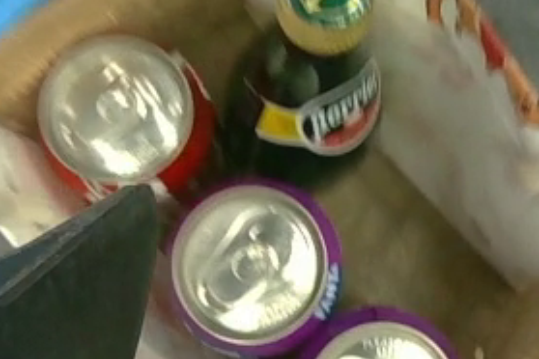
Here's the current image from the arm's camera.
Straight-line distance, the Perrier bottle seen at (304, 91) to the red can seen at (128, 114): 6.7 centimetres.
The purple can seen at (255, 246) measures 5.8 centimetres across.
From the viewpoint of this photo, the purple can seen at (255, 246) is 26.6 centimetres away.
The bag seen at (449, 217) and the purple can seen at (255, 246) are 13.4 centimetres apart.
